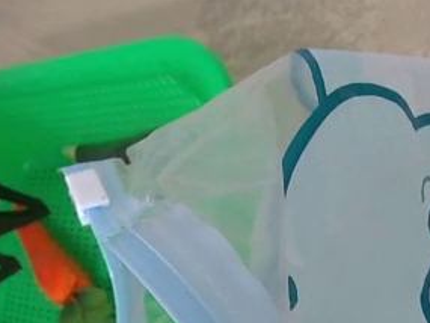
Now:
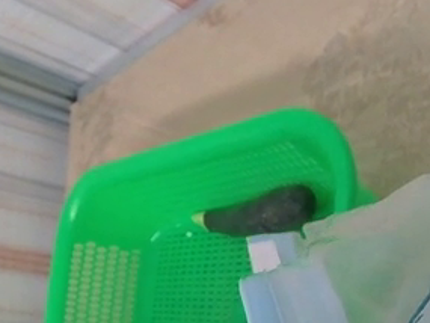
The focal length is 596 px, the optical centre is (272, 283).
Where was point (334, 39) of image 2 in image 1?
out of view
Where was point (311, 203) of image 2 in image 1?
hidden
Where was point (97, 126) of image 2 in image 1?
out of view
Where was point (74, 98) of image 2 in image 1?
out of view
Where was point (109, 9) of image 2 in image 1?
out of view
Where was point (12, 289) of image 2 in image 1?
out of view
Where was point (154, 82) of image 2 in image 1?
out of view
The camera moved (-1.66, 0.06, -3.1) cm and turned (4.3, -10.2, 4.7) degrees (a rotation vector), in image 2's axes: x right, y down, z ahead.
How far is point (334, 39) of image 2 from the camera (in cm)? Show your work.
Same point in image 1: out of view, so can't triangulate
Depth ≈ 49.9 cm
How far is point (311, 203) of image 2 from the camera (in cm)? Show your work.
Same point in image 1: hidden, so can't triangulate
Depth ≈ 45.3 cm
